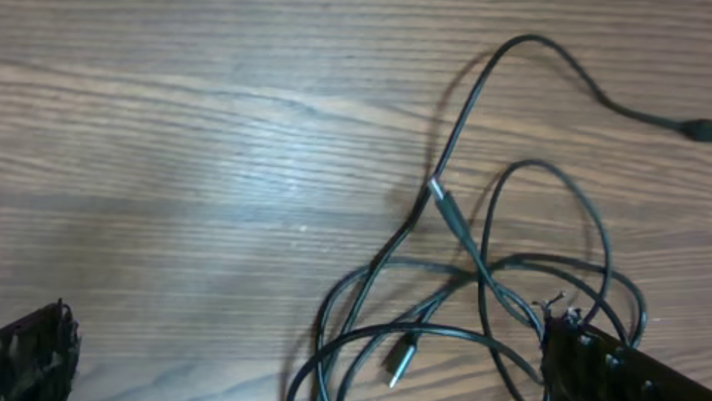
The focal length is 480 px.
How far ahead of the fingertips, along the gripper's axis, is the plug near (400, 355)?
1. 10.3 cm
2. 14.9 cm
2

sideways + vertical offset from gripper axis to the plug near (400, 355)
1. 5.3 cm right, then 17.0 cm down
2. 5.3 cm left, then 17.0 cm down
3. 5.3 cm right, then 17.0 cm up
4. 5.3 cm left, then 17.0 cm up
1

